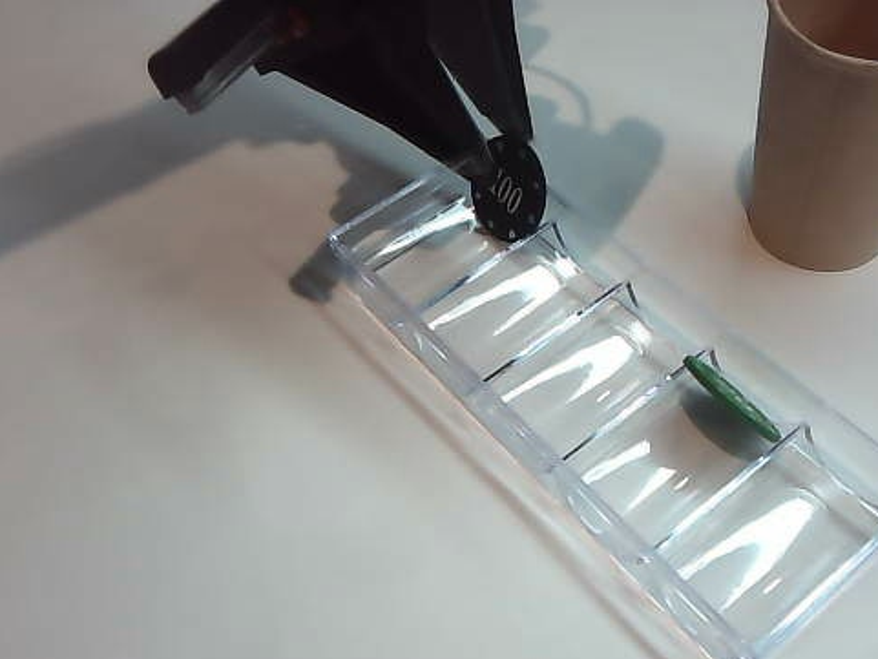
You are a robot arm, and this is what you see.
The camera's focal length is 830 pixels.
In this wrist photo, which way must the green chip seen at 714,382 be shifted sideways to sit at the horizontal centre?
left
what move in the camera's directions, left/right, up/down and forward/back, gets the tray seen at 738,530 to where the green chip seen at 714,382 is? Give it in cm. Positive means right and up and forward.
-0.7, 4.7, 0.3
